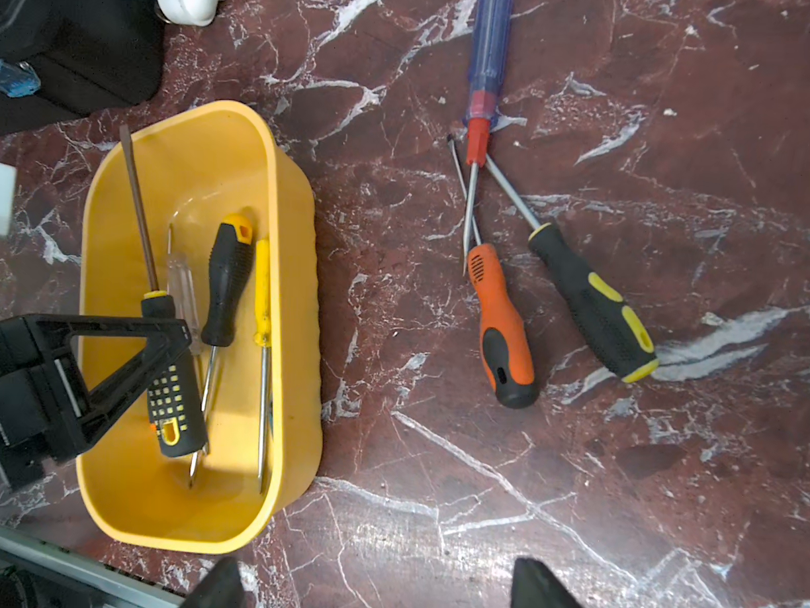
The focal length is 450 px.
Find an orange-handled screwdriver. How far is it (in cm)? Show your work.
Position in the image: (501, 330)
Edges: (473, 222), (519, 408)
Span in pixels = √((519 − 473)² + (408 − 222)²) = 192 px
Physical span ≈ 10.1 cm
Depth = focal length × physical span ÷ span in pixels = 450 × 10.1 ÷ 192 = 23.7 cm
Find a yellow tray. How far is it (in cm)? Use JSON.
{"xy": [215, 167], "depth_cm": 32.9}
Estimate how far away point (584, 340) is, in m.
0.236
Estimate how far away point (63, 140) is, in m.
0.444
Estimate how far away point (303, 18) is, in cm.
33.3
